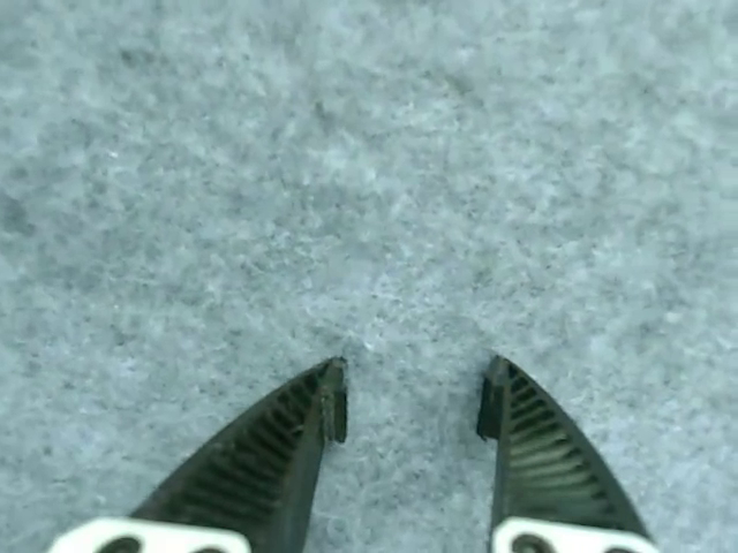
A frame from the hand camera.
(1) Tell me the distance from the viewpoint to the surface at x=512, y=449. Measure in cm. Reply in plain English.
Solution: Measured from the camera, the surface at x=512, y=449 is 9.1cm away.
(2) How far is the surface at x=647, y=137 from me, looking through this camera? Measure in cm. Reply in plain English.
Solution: Measured from the camera, the surface at x=647, y=137 is 12.0cm away.
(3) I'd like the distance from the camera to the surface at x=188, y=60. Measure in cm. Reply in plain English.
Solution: The surface at x=188, y=60 appears at a camera distance of 10.7cm.
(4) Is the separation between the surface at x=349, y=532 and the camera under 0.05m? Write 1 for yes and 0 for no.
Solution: 0
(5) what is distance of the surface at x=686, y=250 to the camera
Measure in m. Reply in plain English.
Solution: The surface at x=686, y=250 has a depth from the camera of 0.124m.
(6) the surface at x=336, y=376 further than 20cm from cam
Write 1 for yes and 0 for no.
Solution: 0
